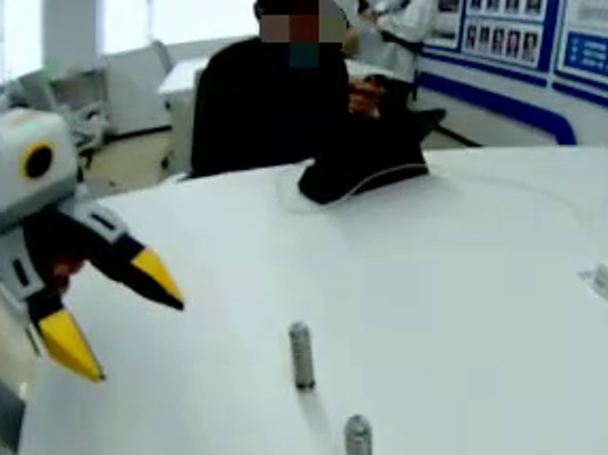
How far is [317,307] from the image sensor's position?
16.47 inches

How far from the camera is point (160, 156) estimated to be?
12.498 ft

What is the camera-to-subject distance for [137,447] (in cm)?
28.0

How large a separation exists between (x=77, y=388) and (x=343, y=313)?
25.6cm

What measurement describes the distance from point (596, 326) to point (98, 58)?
483.2 centimetres

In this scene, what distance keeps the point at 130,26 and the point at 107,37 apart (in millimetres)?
263

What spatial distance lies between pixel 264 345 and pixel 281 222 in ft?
0.80

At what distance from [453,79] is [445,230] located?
3.54 metres

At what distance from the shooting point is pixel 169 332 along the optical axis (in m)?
0.40

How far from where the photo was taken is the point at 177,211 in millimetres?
652

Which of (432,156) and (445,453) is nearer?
(445,453)

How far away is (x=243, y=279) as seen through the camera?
1.547ft

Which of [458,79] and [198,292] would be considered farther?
[458,79]

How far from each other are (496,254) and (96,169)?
12.646 ft

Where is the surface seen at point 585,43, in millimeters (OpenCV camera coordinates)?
(1572, -1172, 2126)

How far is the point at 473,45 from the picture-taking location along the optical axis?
3275mm

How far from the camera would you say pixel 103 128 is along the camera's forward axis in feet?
8.48

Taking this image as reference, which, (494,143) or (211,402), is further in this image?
(494,143)

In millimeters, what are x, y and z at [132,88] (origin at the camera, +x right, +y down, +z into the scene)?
(-1854, -1438, 4292)

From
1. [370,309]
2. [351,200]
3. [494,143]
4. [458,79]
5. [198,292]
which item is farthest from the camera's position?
[458,79]

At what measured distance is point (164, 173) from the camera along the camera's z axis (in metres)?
3.35

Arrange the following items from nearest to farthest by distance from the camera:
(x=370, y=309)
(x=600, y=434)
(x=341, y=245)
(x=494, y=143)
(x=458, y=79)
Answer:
(x=600, y=434) < (x=370, y=309) < (x=341, y=245) < (x=494, y=143) < (x=458, y=79)

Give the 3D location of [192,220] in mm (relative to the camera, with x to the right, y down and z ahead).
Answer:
(-158, -13, 618)
